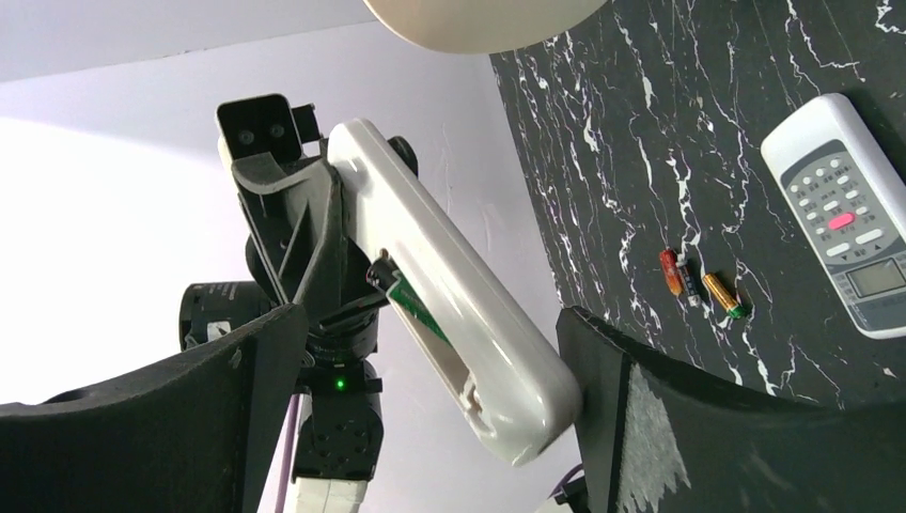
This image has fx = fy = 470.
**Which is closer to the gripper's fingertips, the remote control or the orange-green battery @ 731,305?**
the remote control

